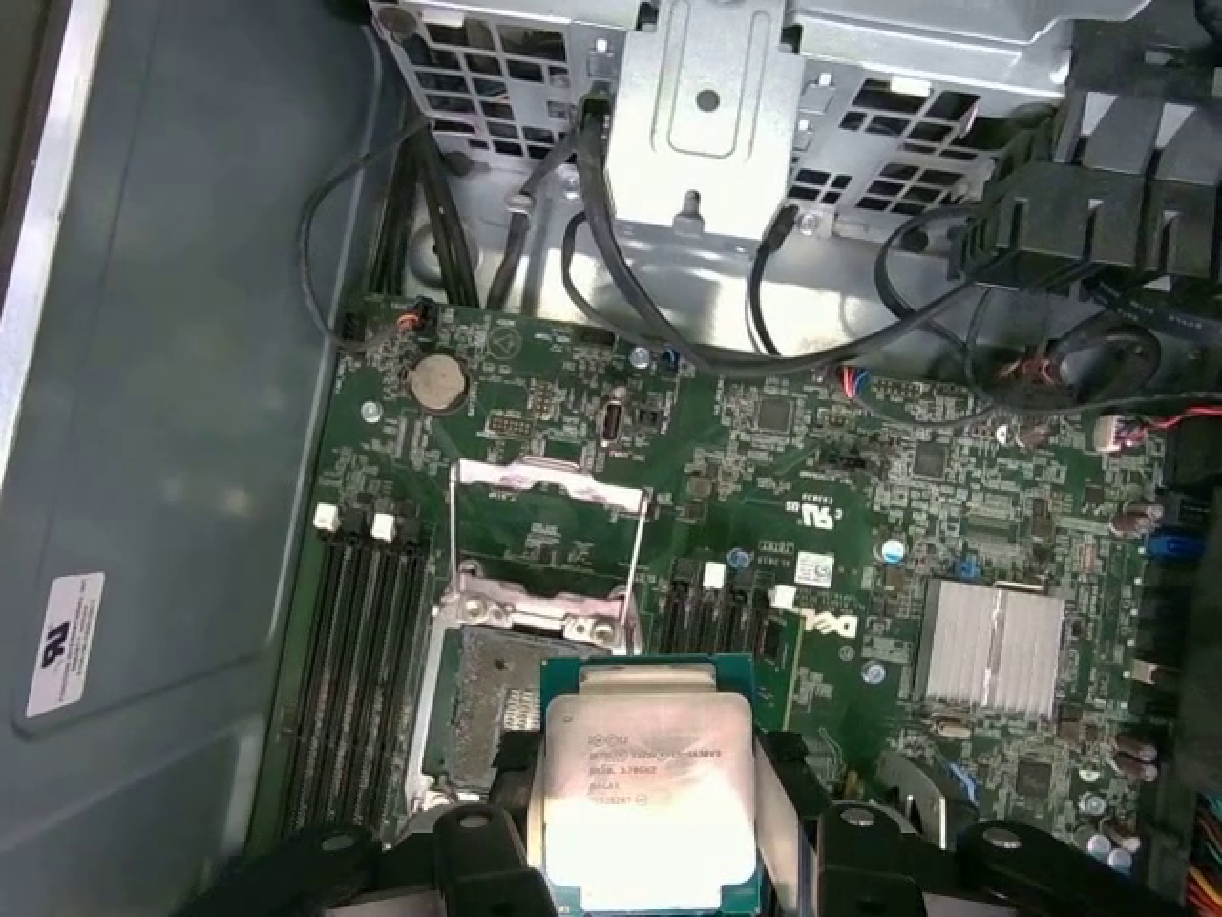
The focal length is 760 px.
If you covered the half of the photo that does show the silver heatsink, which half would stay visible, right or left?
left
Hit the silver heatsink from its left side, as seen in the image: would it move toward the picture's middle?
no
